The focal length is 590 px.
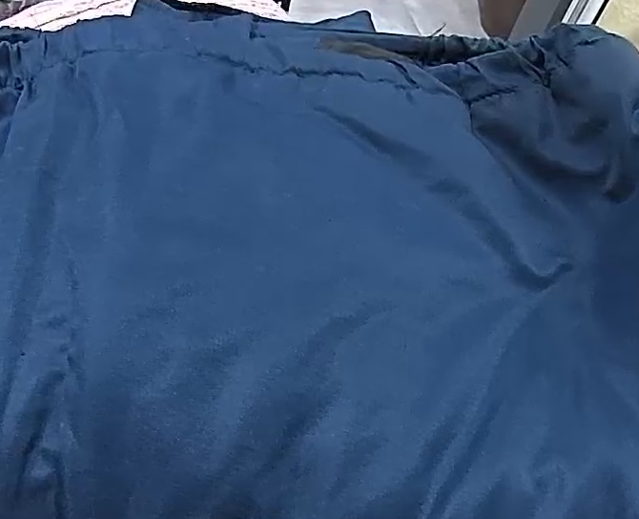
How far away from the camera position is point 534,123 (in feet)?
0.819

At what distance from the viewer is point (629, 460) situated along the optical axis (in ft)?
0.573

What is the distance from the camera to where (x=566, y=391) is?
19.2cm

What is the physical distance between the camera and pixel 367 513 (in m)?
0.167

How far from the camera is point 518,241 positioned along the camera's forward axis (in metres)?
0.233

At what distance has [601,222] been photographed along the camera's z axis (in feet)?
0.750

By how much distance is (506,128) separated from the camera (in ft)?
0.842

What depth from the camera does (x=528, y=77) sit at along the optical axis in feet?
0.841

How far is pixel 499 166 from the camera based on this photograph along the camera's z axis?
0.254 metres
